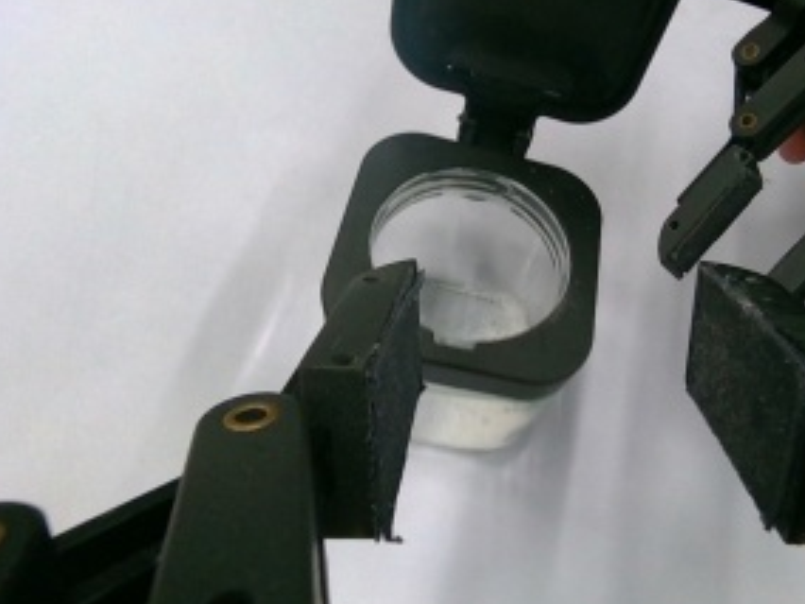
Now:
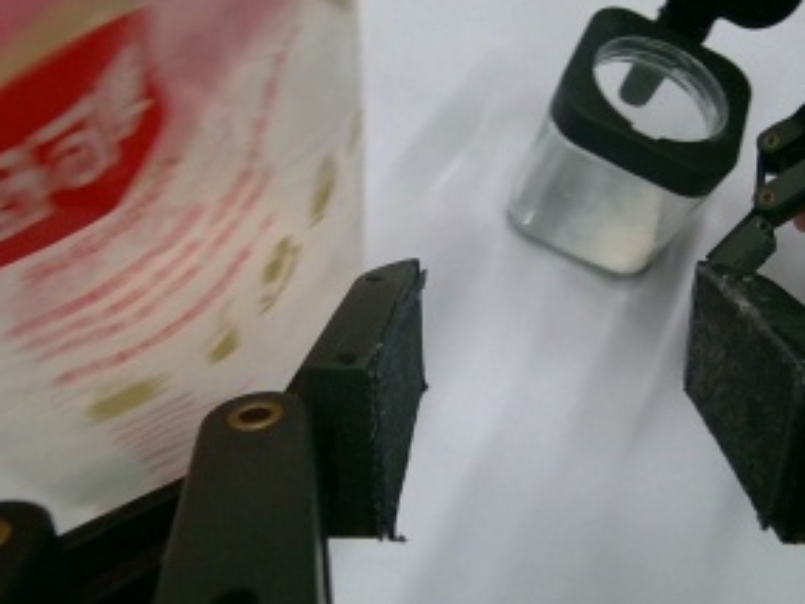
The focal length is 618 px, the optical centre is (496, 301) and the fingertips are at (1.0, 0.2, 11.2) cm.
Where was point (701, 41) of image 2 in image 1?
[524, 152]
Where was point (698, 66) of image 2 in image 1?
[524, 191]
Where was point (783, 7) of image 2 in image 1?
[629, 78]
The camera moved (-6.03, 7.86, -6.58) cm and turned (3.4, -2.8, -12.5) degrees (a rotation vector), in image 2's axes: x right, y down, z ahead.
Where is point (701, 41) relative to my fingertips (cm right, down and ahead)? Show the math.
In image 1: (524, 152)
Lens distortion: small
Without the rotation = (524, 152) rotated by (-3.4, 2.8, 12.5) degrees = (581, 202)
Parallax in y = 202 - 41 = 161 px
Pixels from centre = 202 - 301 = -99 px
Depth = (focal length · move down - pixels from centre · move ahead) / parallax = (618 · 7.86 - (-99) · (-6.58)) / 161 = (4857.48 - 651.42) / 161 = 4206.06 / 161 = 26.1 cm
Right of the camera = (x - centre x) · depth / focal length = (701 - 496) · 26.1 / 618 = 8.7 cm
Down from the camera = (y - centre y) · depth / focal length = (41 - 301) · 26.1 / 618 = -11.0 cm
Offset = (right, down, depth) - fingertips = (8.7, -11.0, 26.1) - (1.0, 0.2, 11.2) = (7.7, -11.2, 14.9) cm
Between the fingers? no
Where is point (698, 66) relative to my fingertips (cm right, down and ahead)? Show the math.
In image 1: (524, 191)
Lens distortion: small
Without the rotation = (524, 191) rotated by (-3.4, 2.8, 12.5) degrees = (573, 240)
Parallax in y = 240 - 66 = 174 px
Pixels from centre = 240 - 301 = -61 px
Depth = (focal length · move down - pixels from centre · move ahead) / parallax = (618 · 7.86 - (-61) · (-6.58)) / 174 = (4857.48 - 401.38) / 174 = 4456.1 / 174 = 25.6 cm
Right of the camera = (x - centre x) · depth / focal length = (698 - 496) · 25.6 / 618 = 8.4 cm
Down from the camera = (y - centre y) · depth / focal length = (66 - 301) · 25.6 / 618 = -9.7 cm
Offset = (right, down, depth) - fingertips = (8.4, -9.7, 25.6) - (1.0, 0.2, 11.2) = (7.4, -9.9, 14.4) cm
Between the fingers? no
